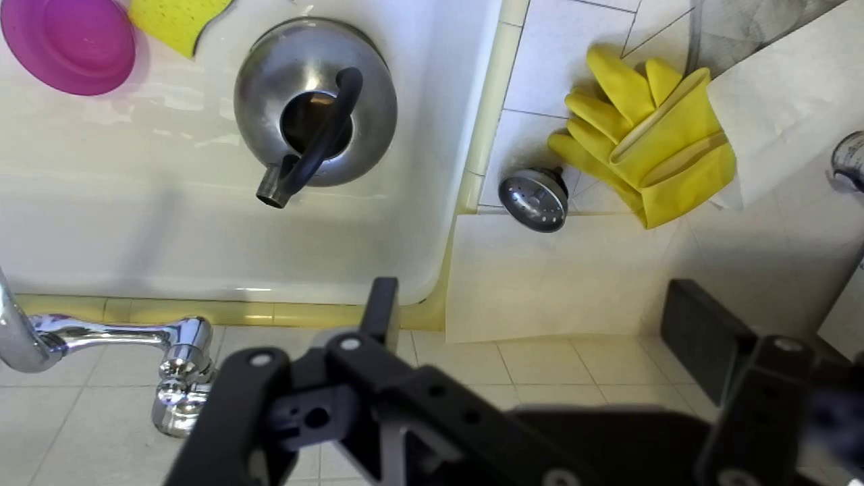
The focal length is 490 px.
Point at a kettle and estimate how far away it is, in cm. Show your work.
Pixel: (304, 71)
Edge pixels: (238, 127), (391, 81)
Apparent size = √((391 - 238)² + (127 - 81)²) = 160 px
Actual size ≈ 18.1 cm
Distance from the camera = focal length · actual size / apparent size = 490 · 18.1 / 160 = 55.4 cm
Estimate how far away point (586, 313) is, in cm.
66.8
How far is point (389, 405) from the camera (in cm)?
9.2
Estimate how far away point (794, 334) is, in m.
0.751
